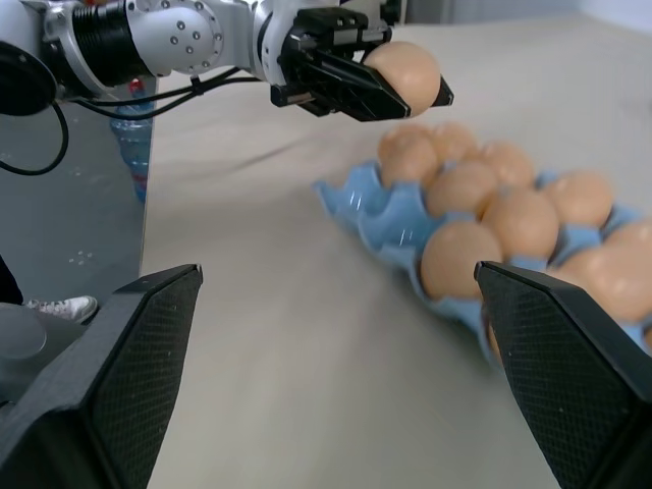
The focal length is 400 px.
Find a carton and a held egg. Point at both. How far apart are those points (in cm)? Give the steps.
Carton: at (366, 199), depth ≈ 28.4 cm
Held egg: at (404, 71), depth ≈ 22.3 cm
Offset in the image plane ≈ 6.7 cm
Depth offset = 28.4 - 22.3 = 6.1 cm
Straight-line distance = √(offset in the image plane² + depth offset²) = √(6.7² + 6.1²) = 9.1 cm
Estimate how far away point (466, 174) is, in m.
0.242
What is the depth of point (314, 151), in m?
0.381
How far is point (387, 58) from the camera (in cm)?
22.8
